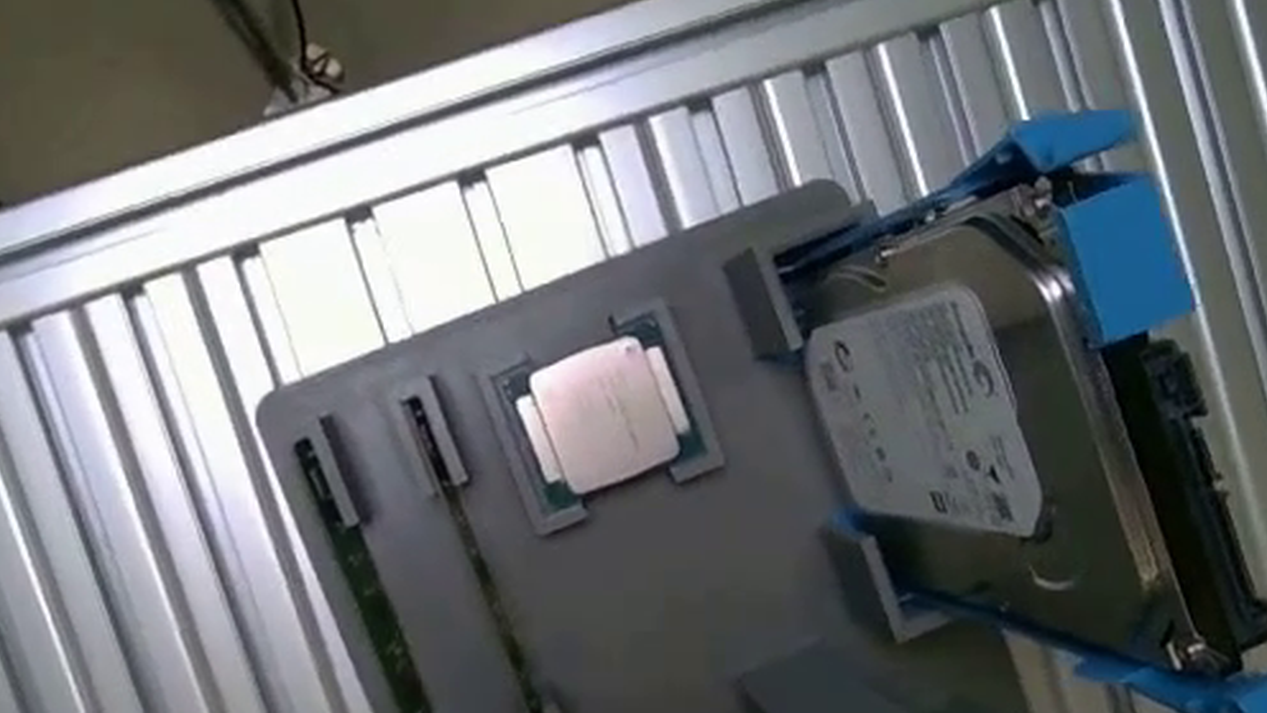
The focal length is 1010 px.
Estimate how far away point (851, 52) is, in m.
0.334
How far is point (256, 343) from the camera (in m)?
0.335
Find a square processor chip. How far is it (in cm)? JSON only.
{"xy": [604, 415], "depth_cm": 31.5}
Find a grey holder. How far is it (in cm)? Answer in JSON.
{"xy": [706, 622], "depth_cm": 33.1}
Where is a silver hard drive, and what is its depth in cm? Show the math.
Pixel: (959, 420)
Edge pixels: (897, 240), (1072, 637)
Span in pixels = sqrt((1072 - 897)^2 + (637 - 240)^2) = 434 px
True span ≈ 9.8 cm
Distance from the camera = focal length * true span / span in pixels = 1010 * 9.8 / 434 = 22.8 cm
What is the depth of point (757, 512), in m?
0.330
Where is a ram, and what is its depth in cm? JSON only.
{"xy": [381, 622], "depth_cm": 31.6}
